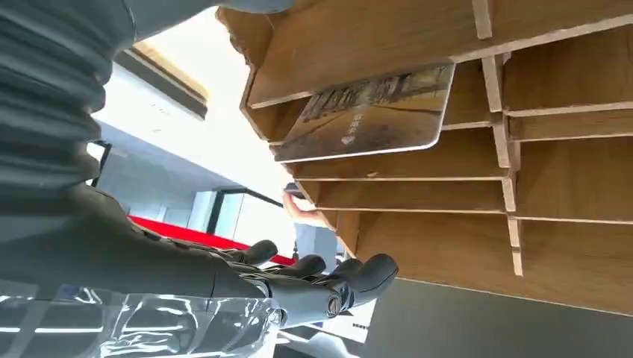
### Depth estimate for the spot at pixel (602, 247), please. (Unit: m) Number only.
0.159

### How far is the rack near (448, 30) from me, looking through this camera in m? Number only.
0.105

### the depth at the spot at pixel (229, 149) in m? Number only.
0.447

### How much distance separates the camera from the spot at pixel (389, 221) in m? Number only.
0.224

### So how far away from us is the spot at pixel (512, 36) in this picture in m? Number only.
0.091

